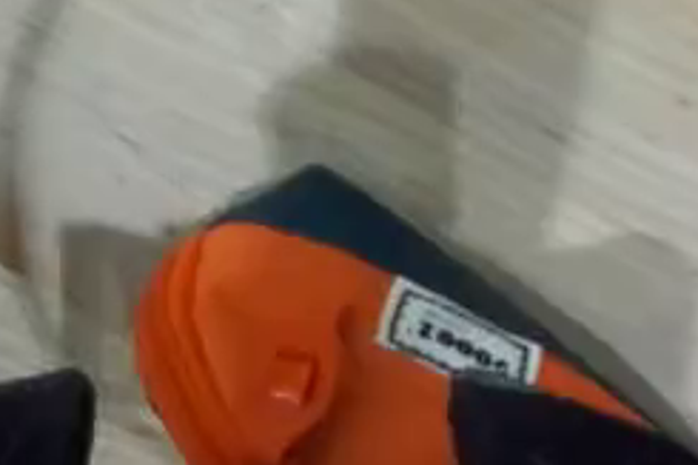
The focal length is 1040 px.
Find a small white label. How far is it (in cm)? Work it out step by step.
Location: (434, 329)
Endpoints: (385, 308), (530, 381)
Apparent span = √((530 − 385)² + (381 − 308)²) = 162 px
Actual span ≈ 3.7 cm
Distance from the camera = focal length × actual span / apparent span = 1040 × 3.7 / 162 = 23.8 cm
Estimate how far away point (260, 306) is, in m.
0.223
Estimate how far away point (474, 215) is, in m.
0.267
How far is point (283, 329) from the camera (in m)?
0.219
